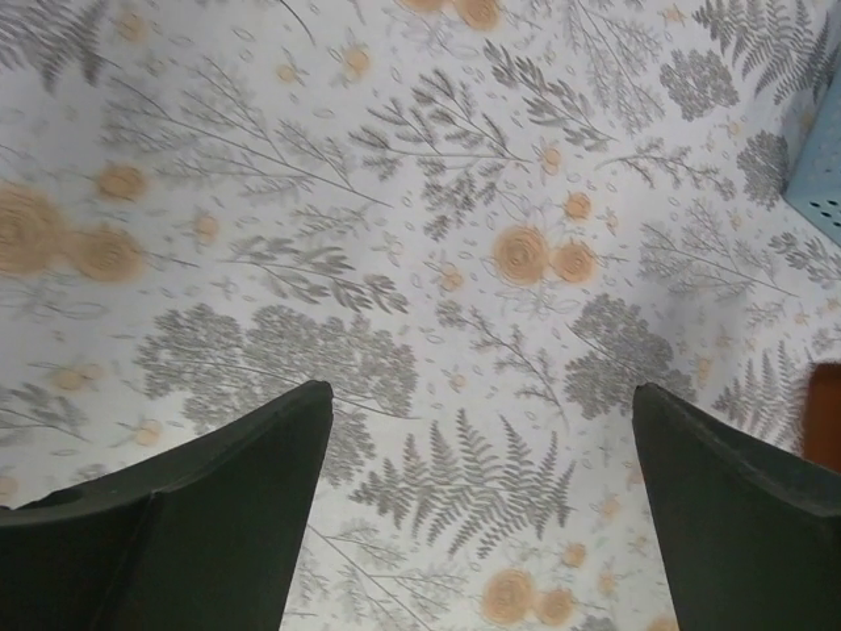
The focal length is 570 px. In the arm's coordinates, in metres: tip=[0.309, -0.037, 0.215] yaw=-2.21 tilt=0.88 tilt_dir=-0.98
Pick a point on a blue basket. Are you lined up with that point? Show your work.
Blue basket: at (835, 191)
Where the gripper would land if it went straight down: (358, 332)
Error right in the image ≈ 0.335 m
Error up in the image ≈ 0.099 m
Image right, in the arm's axes = (cos(yaw), sin(yaw)) = (cos(-2.21), sin(-2.21)) = (-0.597, -0.803)
Image up, in the arm's axes = (-sin(yaw), cos(yaw)) = (0.803, -0.597)
Move = error right × image right + error up × image up = 0.335 × (-0.597, -0.803) + 0.099 × (0.803, -0.597) = (-0.120, -0.328) m
Goal = tip + move = (0.309, -0.037) + (-0.120, -0.328) = (0.189, -0.365) m
Length of the move = √((-0.120)² + (-0.328)²) = 0.349 m
Lined up (within 0.02 m)? 0.349 ≥ 0.02, so no
